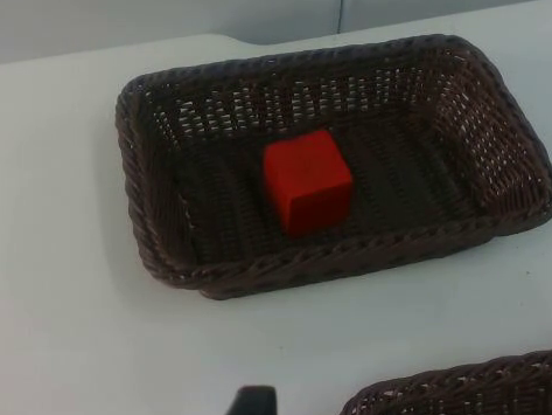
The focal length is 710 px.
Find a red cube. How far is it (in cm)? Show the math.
Pixel: (306, 171)
Endpoints: (295, 138), (323, 228)
Size in the image = sqrt((323 - 295)^2 + (228 - 138)^2) = 94 px
Actual size: about 6.8 cm
Depth = focal length * actual size / size in the image = 710 * 6.8 / 94 = 51.4 cm
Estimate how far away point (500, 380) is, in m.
0.422
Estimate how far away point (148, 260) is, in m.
0.446
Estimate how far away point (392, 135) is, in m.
0.593
